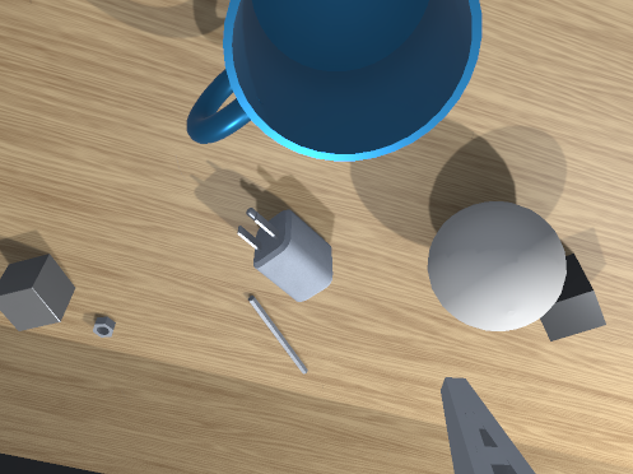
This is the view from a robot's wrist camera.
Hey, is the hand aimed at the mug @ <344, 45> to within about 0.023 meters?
Nope.

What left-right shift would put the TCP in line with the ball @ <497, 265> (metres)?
0.113 meters to the right.

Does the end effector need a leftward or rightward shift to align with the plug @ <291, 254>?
Right.

